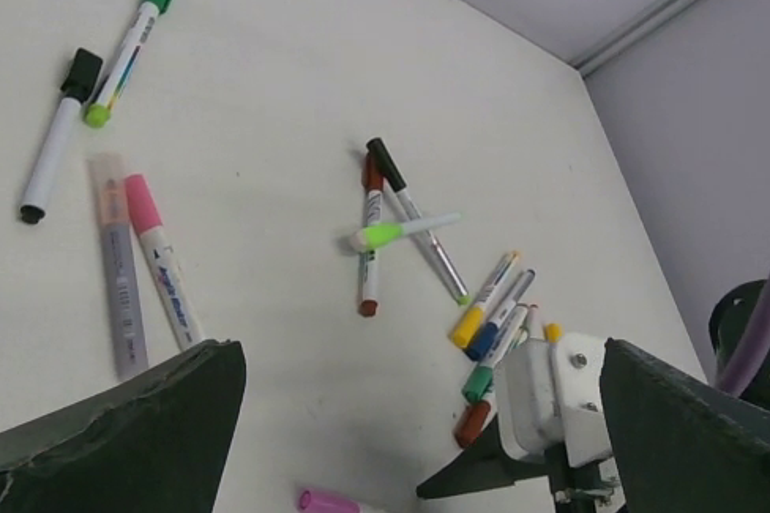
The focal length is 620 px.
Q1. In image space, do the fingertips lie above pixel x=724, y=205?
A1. No.

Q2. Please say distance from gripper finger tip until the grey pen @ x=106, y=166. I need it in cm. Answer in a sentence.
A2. The separation between the fingertips and the grey pen @ x=106, y=166 measures 23.2cm.

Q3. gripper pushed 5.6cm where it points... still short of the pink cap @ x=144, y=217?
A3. yes

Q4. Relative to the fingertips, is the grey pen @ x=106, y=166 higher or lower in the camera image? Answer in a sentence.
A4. The grey pen @ x=106, y=166 is higher in the camera image.

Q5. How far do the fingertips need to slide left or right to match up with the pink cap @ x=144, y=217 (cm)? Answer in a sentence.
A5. To be in line with the pink cap @ x=144, y=217, the fingertips should slide 13.7cm to the left.

